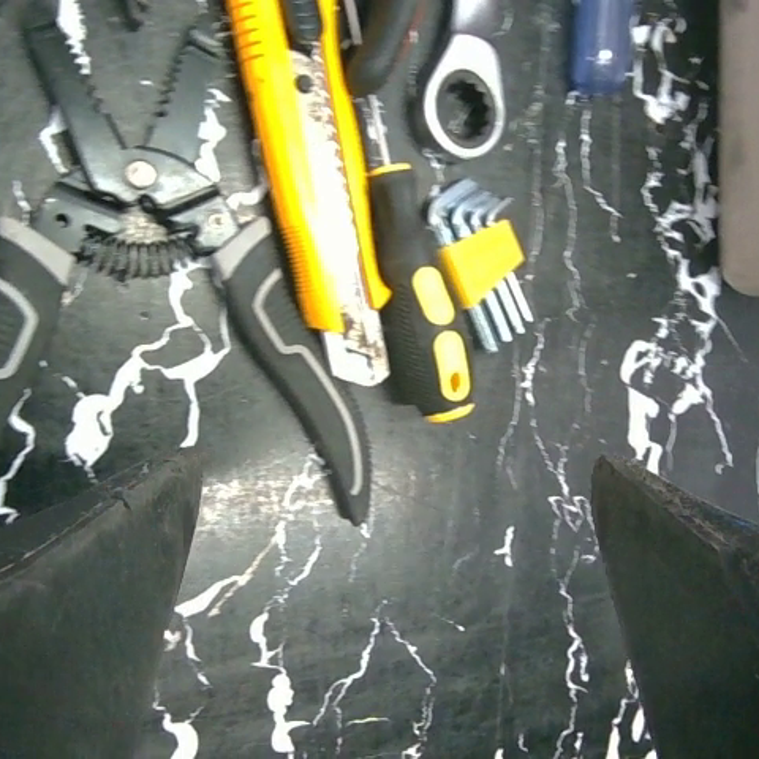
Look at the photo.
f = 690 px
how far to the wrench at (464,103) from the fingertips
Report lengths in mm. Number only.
151
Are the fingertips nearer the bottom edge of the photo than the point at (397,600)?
no
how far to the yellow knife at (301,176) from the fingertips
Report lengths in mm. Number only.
99
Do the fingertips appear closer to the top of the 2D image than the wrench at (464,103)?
no
